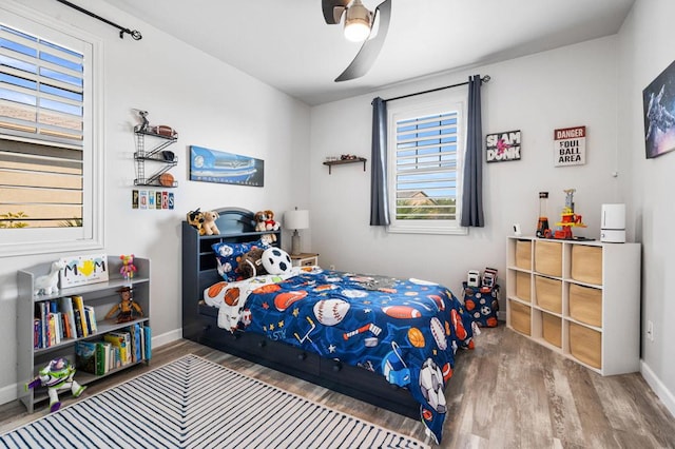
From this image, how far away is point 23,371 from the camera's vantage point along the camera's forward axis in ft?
6.83

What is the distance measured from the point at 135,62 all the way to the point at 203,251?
1.81m

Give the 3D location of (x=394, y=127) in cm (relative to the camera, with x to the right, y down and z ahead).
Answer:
(79, -133, 435)

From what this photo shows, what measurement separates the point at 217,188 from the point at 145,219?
0.88 meters

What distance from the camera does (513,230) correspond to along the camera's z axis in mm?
3621

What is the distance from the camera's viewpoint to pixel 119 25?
2670 millimetres

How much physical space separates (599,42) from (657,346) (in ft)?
9.36

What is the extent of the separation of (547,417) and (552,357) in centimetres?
101

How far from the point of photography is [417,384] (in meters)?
1.81

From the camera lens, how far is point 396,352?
6.32 feet

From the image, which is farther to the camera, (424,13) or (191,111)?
(191,111)

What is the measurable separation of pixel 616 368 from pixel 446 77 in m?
3.39

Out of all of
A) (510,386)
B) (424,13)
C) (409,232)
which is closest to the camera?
(510,386)

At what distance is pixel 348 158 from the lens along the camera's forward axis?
4.59 m

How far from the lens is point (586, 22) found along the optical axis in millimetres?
2896

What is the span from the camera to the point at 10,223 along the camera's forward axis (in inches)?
83.9

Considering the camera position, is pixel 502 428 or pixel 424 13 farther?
pixel 424 13

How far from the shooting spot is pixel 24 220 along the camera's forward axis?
86.4 inches

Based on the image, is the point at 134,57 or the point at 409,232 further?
the point at 409,232

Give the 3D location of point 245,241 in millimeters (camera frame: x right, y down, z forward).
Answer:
(-1105, 208, 3811)

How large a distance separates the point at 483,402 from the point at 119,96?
364cm

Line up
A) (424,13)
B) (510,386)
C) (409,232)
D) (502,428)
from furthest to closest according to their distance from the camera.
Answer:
(409,232) > (424,13) > (510,386) > (502,428)

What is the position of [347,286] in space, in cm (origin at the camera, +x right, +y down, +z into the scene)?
(9, 56, 287)
